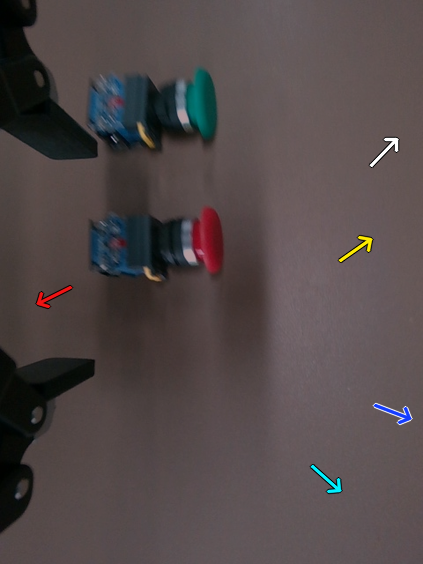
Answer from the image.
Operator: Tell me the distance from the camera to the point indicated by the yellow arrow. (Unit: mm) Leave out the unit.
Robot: 204
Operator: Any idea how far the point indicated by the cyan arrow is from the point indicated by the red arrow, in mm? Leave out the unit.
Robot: 230
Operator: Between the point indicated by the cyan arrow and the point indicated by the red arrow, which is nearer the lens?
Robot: point indicated by the cyan arrow
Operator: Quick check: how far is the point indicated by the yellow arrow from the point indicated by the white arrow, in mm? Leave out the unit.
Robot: 64
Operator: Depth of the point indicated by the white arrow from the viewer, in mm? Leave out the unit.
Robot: 205
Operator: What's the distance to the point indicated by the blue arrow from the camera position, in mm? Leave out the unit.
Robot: 194
